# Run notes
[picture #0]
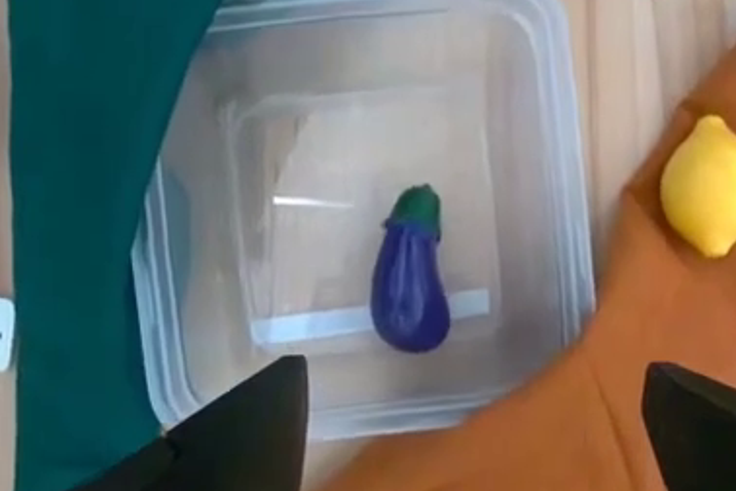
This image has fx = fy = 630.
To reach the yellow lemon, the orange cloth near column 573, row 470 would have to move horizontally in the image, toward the right.
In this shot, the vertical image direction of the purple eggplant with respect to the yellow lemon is down.
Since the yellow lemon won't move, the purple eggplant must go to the right in the image to meet it.
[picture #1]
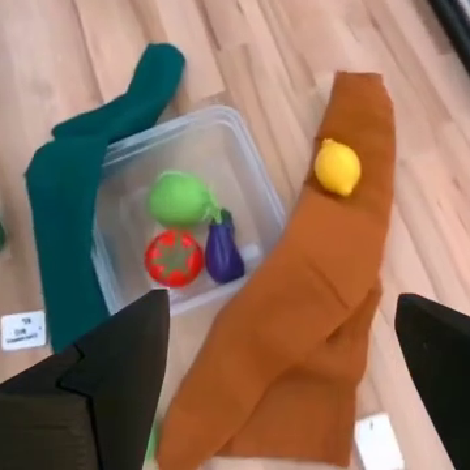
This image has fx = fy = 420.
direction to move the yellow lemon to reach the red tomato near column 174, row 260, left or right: left
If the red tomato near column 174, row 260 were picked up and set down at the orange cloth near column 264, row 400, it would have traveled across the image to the right.
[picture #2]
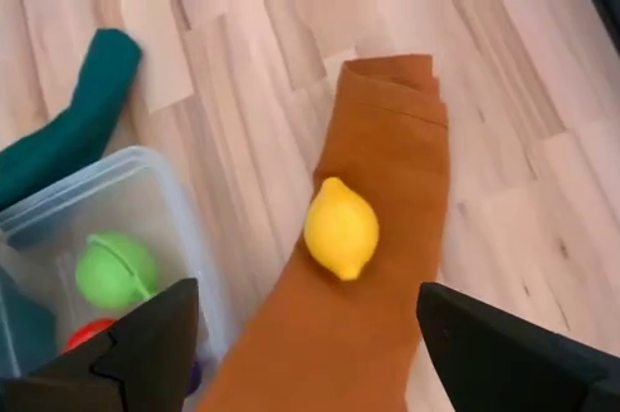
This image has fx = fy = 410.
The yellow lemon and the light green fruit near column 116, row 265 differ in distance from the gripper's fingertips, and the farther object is the light green fruit.
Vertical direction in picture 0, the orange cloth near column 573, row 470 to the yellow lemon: up.
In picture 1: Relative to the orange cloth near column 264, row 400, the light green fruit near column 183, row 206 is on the left in the image.
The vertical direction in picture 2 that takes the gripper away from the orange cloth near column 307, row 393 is up.
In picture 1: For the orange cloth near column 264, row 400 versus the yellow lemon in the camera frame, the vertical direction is down.
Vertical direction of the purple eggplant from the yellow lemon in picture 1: down
